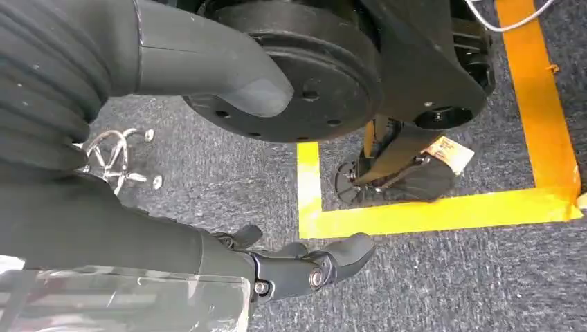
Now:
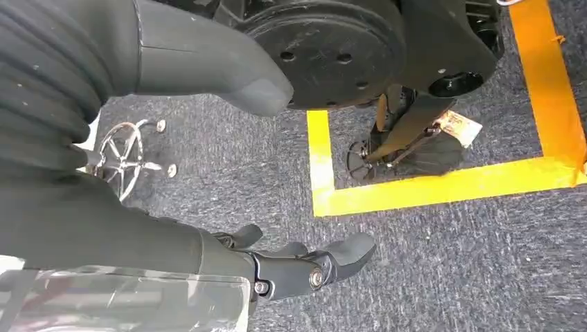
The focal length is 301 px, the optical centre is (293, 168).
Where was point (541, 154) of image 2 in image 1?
[534, 185]
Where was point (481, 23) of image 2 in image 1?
[470, 56]
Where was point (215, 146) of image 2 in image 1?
[202, 160]
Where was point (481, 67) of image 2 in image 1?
[470, 102]
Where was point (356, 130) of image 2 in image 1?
[346, 150]
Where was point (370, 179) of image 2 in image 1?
[358, 202]
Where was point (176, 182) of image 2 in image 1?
[161, 194]
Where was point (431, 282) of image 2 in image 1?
[418, 315]
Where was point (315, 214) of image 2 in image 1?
[301, 236]
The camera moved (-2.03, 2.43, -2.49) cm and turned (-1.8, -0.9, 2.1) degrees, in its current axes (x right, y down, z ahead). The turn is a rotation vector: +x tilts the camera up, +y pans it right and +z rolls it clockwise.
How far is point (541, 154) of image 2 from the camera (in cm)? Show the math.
In image 1: (534, 185)
Lens distortion: small
Without the rotation = (534, 185) rotated by (1.8, 0.9, -2.1) degrees = (542, 167)
Disparity in y = 167 − 154 = 13 px
Pixels from centre = 167 − 168 = -1 px
Depth = (focal length × move down − pixels from centre × move ahead) ÷ disparity = (301 × 2.43 − (-1) × (-2.49)) ÷ 13 = (731.43 − 2.49) ÷ 13 = 728.94 ÷ 13 = 56.1 cm
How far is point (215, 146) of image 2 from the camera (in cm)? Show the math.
In image 1: (202, 160)
Lens distortion: small
Without the rotation = (202, 160) rotated by (1.8, 0.9, -2.1) degrees = (207, 154)
Disparity in x = 207 − 215 = -8 px, too small to triangulate
Depth ≈ 98.7 cm
